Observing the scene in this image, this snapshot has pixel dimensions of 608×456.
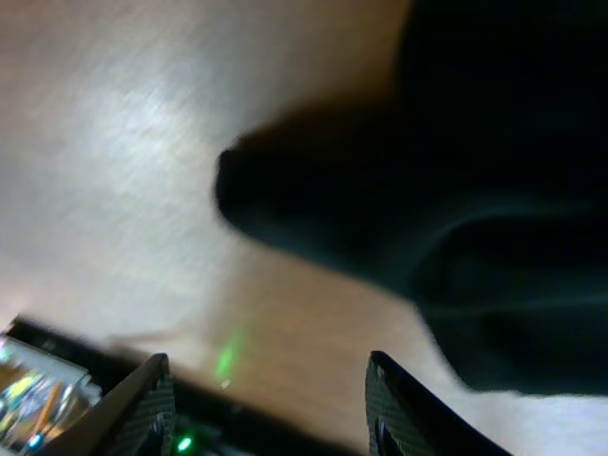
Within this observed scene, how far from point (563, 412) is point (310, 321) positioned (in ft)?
0.394

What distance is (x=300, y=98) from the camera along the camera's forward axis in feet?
0.414

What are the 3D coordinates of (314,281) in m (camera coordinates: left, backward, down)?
(-0.004, -0.185, 0.024)

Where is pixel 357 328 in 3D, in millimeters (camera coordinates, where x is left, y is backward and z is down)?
(-25, -199, 48)

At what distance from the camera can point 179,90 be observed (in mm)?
137

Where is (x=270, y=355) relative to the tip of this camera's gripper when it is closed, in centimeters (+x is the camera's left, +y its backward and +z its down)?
(1.2, -15.1, 4.2)

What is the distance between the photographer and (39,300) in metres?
0.312

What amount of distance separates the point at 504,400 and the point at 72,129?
0.762 feet

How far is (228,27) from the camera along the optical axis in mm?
117

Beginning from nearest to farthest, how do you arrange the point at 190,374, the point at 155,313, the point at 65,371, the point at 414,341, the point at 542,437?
the point at 414,341 → the point at 542,437 → the point at 155,313 → the point at 190,374 → the point at 65,371

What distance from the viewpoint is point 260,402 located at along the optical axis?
303mm

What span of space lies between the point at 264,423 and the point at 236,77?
28.2 cm

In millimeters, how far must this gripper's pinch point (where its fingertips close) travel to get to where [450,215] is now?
58

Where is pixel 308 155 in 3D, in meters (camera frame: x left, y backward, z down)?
(-0.001, -0.140, -0.025)

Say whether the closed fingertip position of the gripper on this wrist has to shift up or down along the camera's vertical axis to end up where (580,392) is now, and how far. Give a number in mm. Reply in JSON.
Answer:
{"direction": "down", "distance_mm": 20}

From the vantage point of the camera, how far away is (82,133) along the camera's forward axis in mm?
166

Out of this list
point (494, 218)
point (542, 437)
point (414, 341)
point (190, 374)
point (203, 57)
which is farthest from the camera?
point (190, 374)

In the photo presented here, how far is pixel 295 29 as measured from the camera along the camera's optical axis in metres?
0.113

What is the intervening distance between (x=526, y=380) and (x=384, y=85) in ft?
0.359

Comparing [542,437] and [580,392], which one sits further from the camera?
[542,437]

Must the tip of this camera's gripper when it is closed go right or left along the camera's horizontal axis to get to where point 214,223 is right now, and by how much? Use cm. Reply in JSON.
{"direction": "left", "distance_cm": 3.1}

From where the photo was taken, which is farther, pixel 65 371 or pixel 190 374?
pixel 65 371

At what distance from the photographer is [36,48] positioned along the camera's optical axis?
143 millimetres

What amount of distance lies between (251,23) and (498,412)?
0.684 ft

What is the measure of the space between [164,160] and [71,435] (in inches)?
4.78

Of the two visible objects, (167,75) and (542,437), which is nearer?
(167,75)

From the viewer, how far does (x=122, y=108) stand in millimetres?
150
